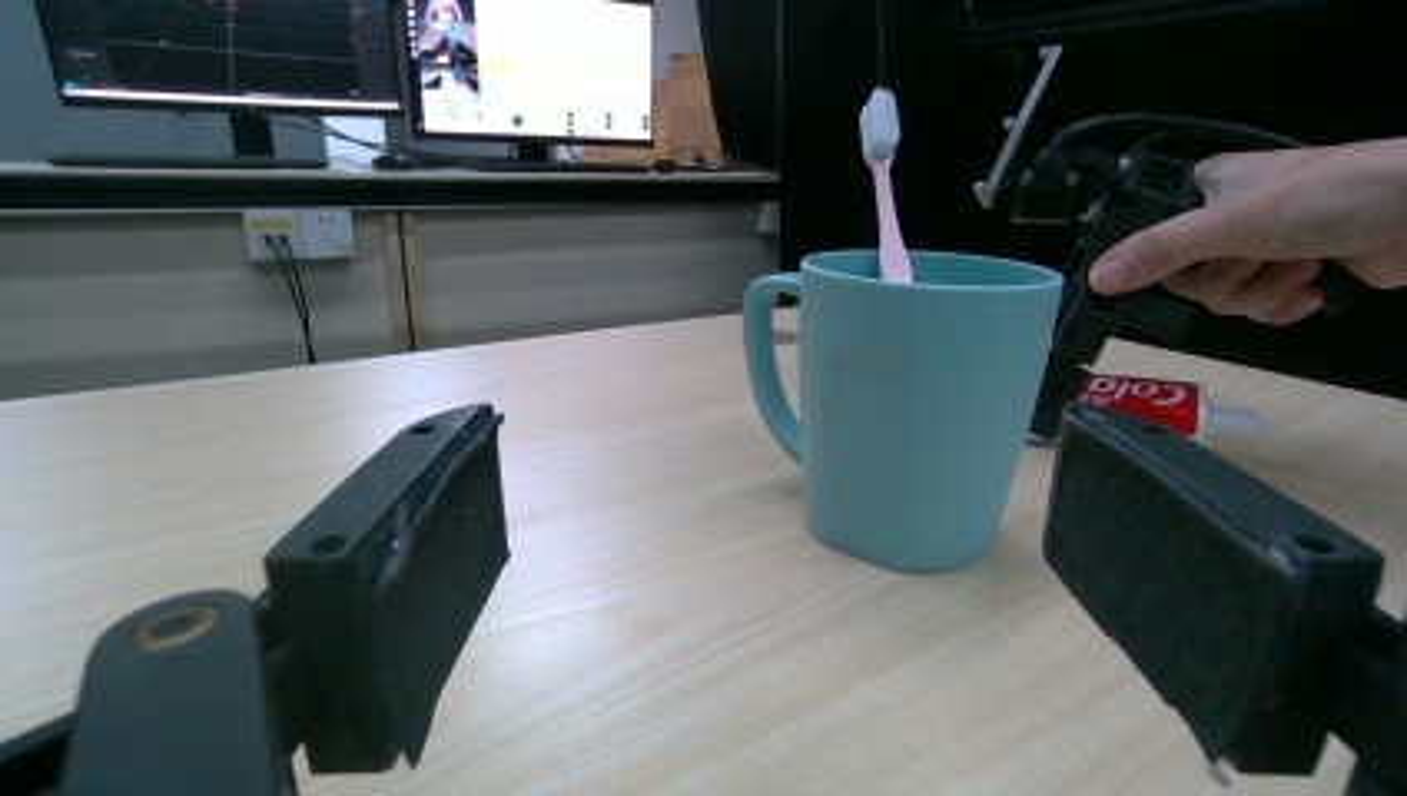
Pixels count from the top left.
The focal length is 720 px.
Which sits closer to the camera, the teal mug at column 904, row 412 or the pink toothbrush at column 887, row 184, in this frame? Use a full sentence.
In the comparison between the teal mug at column 904, row 412 and the pink toothbrush at column 887, row 184, the closer to the camera is the teal mug.
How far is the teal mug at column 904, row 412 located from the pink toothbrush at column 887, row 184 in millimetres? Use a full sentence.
Taking depth into account, the teal mug at column 904, row 412 and the pink toothbrush at column 887, row 184 are 114 mm apart.
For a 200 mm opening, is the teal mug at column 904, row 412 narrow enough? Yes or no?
yes
